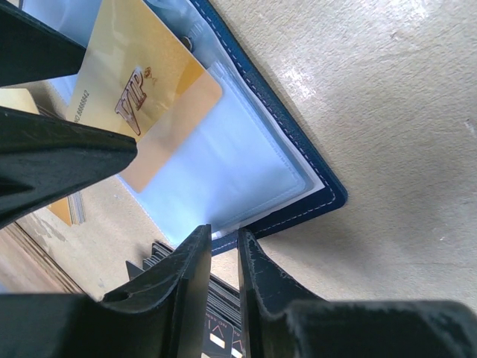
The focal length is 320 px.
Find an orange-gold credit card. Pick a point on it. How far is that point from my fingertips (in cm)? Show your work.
Where the fingertips would meet: at (224, 234), depth ≈ 14.8 cm
Orange-gold credit card: at (145, 95), depth ≈ 12.5 cm
Forward = object depth - fingertip depth = 12.5 - 14.8 = -2.3 cm
Right of the fingertips ≈ -3.0 cm
Down from the fingertips ≈ -5.8 cm
Straight-line distance = √(forward² + right² + down²) = √((-2.3)² + (-3.0)² + (-5.8)²) = 6.9 cm
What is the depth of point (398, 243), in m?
0.113
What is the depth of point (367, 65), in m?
0.091
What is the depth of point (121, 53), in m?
0.121
